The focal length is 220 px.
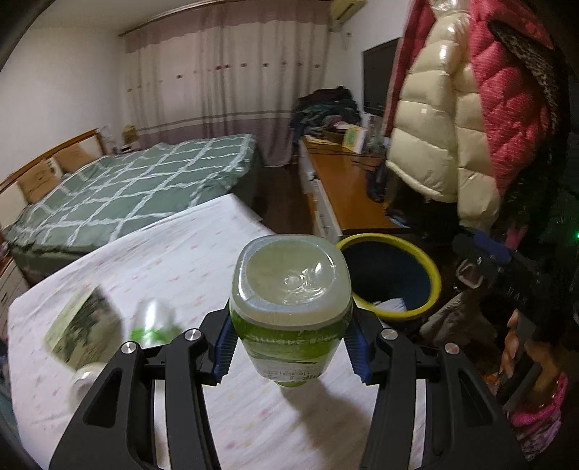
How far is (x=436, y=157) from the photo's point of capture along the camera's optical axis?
398mm

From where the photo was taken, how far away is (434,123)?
0.363 metres

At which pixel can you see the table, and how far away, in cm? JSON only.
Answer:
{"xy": [174, 260], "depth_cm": 34.1}

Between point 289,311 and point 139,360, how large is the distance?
59 mm

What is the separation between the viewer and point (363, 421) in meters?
0.154

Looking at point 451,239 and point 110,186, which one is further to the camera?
point 110,186

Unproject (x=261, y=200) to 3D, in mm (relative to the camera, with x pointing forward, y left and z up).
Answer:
(2217, 260, 386)

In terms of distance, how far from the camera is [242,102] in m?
2.428

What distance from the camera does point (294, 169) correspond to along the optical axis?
292.0cm

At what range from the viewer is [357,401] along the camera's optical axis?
0.568 ft

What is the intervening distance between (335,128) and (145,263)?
1.871 meters

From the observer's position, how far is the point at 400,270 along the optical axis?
18.96 inches

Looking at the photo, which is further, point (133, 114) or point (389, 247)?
point (133, 114)

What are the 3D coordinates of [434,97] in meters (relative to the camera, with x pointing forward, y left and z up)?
(0.333, -0.321, 0.309)

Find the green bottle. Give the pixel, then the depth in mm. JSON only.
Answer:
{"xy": [291, 307], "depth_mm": 80}

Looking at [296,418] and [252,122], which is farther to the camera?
[252,122]

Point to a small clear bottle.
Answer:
(152, 320)

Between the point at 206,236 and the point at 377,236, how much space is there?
369 millimetres

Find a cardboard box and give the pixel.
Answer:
(85, 331)

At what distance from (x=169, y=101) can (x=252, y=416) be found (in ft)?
10.915

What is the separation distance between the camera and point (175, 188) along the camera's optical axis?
3.239 feet
